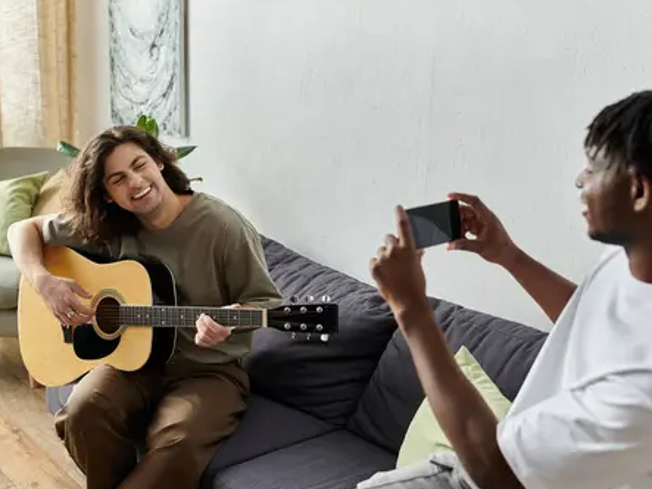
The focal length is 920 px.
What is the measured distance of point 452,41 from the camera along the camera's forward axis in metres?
2.41

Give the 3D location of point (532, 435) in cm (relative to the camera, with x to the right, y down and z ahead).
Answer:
(26, 24, 113)

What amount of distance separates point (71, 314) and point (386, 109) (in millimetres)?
1033

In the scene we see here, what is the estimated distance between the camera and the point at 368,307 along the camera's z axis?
243cm

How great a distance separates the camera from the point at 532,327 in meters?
2.21

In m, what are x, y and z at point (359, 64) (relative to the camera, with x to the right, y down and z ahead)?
(0.10, -0.53, 2.71)

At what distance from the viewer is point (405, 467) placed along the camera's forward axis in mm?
1681

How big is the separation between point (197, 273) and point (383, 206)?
0.64 metres

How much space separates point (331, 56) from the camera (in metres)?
2.81

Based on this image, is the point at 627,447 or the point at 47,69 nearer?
the point at 627,447

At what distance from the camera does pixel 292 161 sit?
304cm

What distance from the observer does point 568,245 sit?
2.15 metres

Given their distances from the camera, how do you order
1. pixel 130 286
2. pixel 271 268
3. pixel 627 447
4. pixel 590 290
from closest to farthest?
pixel 627 447 → pixel 590 290 → pixel 130 286 → pixel 271 268

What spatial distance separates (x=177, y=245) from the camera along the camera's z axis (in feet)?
7.66

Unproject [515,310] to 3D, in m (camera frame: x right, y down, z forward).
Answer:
(0.48, 0.17, 2.32)

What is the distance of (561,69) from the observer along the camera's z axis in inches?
84.0

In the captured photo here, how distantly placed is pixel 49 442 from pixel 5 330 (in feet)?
1.70

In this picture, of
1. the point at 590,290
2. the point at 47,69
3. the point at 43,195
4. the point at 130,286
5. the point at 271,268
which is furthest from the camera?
the point at 47,69

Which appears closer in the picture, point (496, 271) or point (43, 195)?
point (496, 271)

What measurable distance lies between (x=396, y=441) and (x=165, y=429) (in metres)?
0.54

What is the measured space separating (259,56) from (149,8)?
821 mm

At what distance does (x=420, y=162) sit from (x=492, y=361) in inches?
27.3

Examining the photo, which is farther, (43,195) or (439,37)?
(43,195)
